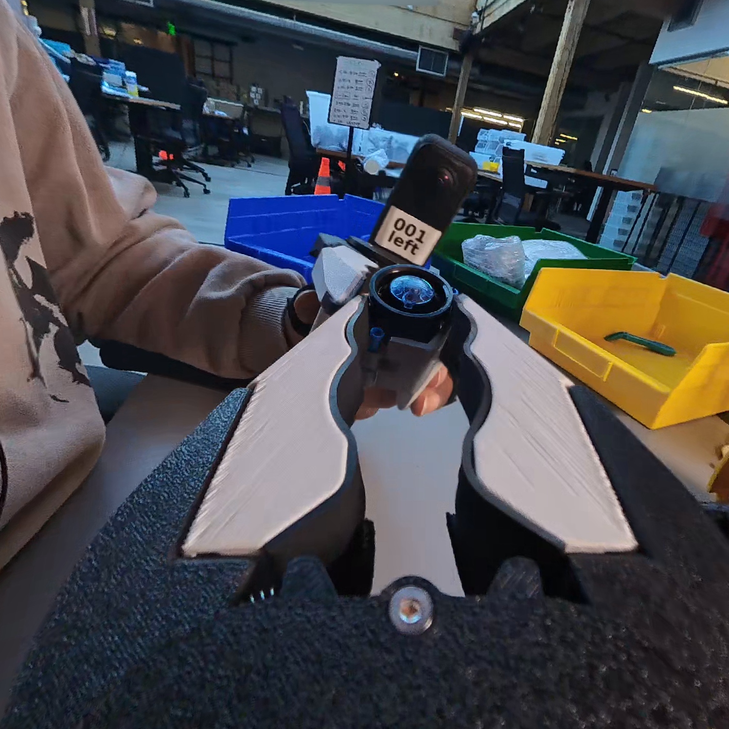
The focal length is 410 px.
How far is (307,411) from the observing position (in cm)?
9.0

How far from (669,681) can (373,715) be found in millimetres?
32

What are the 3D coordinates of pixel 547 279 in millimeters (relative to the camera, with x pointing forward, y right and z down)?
(491, 233, -109)

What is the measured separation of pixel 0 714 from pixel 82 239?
26.9 centimetres

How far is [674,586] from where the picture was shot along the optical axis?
0.179 feet

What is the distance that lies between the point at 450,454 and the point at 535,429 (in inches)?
9.94

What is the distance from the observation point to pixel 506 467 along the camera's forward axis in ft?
0.24

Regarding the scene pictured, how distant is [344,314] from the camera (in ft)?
0.40

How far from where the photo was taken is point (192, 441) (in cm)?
8.6

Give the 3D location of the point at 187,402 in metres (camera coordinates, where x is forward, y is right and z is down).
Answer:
(0.348, -0.134, 0.027)

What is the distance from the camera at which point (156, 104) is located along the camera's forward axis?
3755 mm

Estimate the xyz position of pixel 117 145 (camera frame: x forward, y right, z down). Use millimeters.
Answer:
(4710, -2599, -2392)

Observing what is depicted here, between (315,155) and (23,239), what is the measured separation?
3037 millimetres

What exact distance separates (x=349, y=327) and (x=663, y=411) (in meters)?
0.38

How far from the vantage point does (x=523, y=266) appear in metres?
0.58

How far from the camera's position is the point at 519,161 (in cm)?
320.5

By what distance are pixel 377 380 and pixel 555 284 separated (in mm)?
434

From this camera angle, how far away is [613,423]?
0.08 meters
